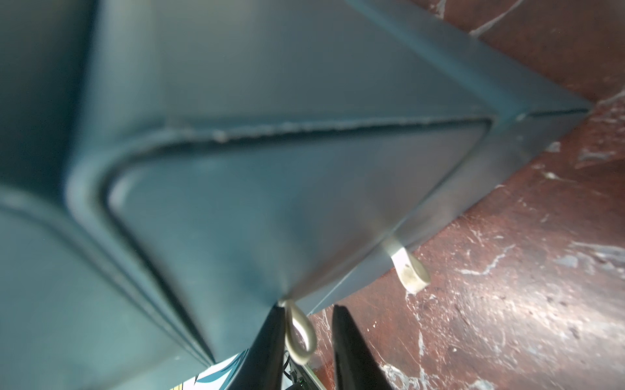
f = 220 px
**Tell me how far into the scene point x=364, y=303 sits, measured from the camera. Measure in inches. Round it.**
10 in

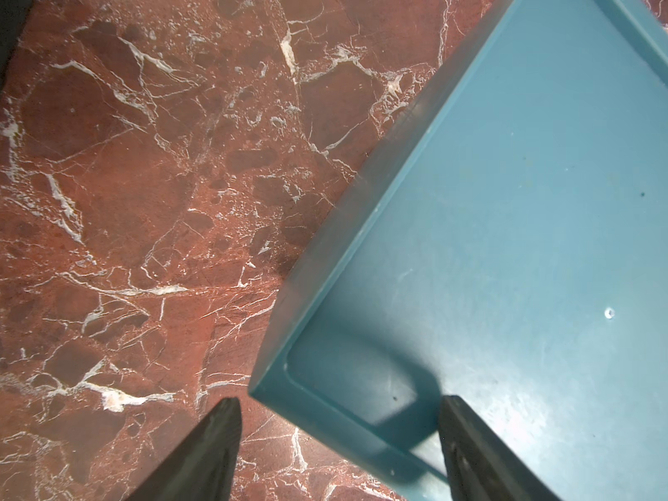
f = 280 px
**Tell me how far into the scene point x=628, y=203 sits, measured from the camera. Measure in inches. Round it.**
4 in

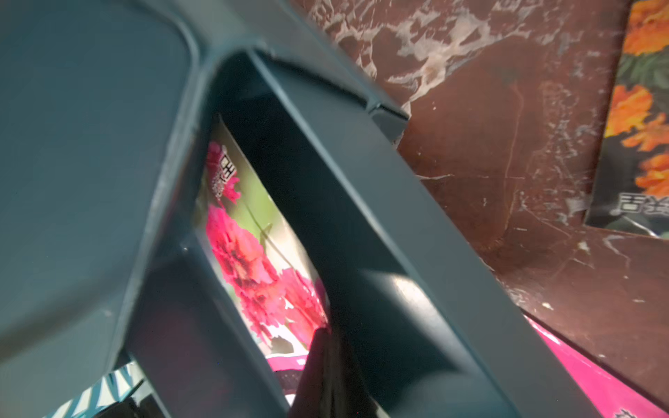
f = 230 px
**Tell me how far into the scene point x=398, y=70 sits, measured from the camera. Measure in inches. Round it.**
7 in

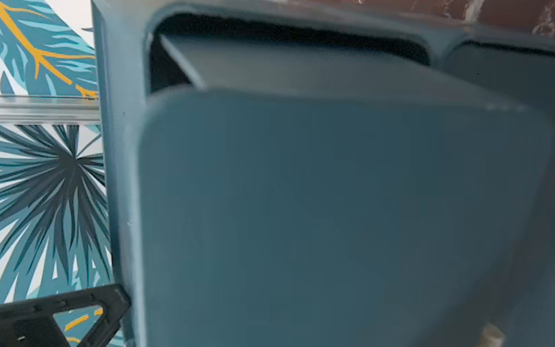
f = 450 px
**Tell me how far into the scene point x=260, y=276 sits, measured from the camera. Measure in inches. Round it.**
3 in

